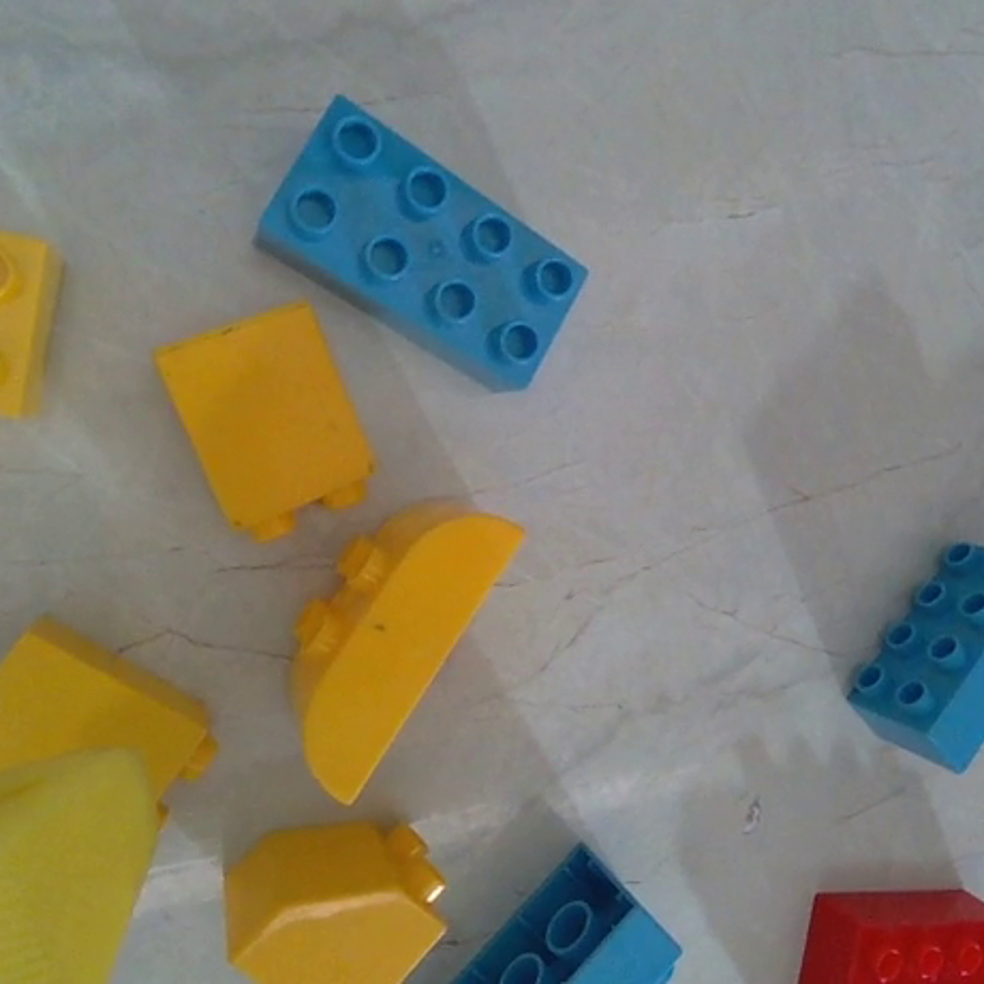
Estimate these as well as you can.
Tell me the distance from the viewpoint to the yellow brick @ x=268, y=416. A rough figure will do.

Maybe 17 centimeters.

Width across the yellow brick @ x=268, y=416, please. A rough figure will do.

3 centimeters or so.

